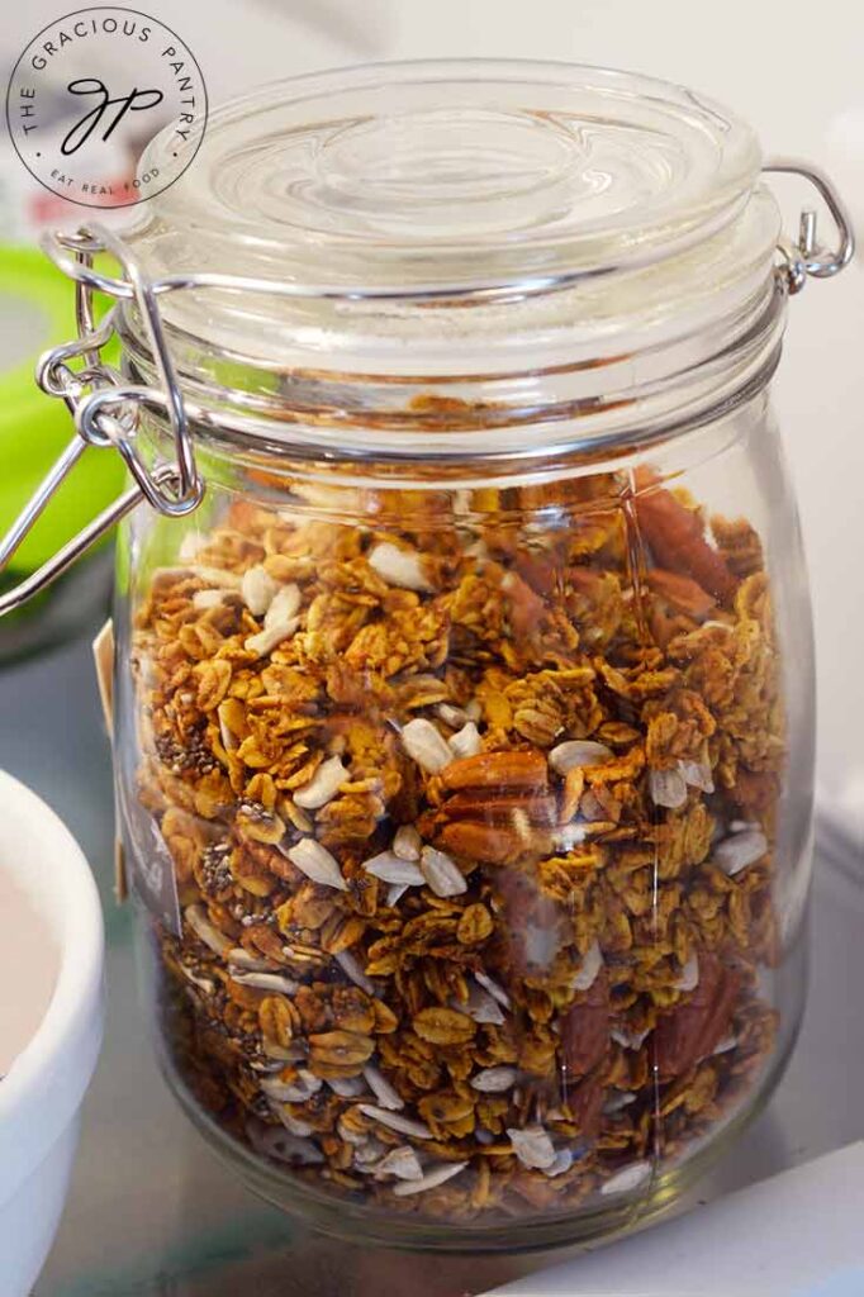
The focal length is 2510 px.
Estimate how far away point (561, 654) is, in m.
0.378
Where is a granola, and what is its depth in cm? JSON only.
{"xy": [466, 835], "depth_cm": 37.4}
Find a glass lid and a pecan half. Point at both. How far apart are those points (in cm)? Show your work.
Glass lid: at (452, 174), depth ~ 39.8 cm
Pecan half: at (680, 540), depth ~ 39.4 cm
Gap in the image plane ~ 6.8 cm
Depth gap = 39.8 - 39.4 = 0.4 cm
Straight-line distance = sqrt(gap in the image plane**2 + depth gap**2) = sqrt(6.8**2 + 0.4**2) = 6.8 cm
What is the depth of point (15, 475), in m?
0.542
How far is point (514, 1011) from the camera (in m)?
0.384
